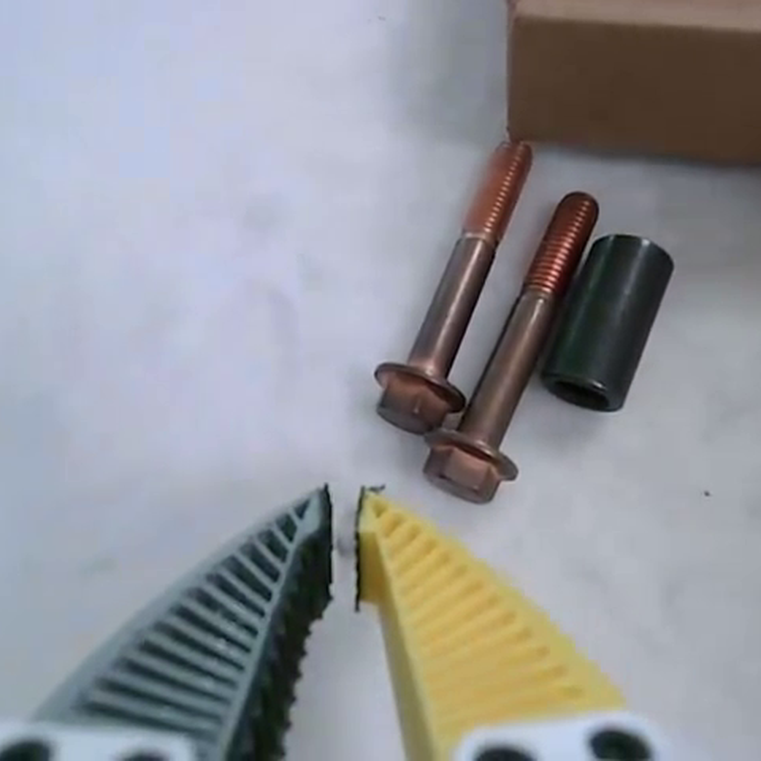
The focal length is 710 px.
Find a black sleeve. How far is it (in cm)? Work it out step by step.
Position in the image: (608, 324)
Edges: (573, 402), (640, 236)
Size in the image = sqrt((640 - 573)^2 + (402 - 236)^2) = 179 px
True size ≈ 3.7 cm
Distance from the camera = focal length * true size / size in the image = 710 * 3.7 / 179 = 14.7 cm
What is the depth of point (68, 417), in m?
0.18
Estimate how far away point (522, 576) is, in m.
0.15
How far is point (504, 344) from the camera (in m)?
0.15
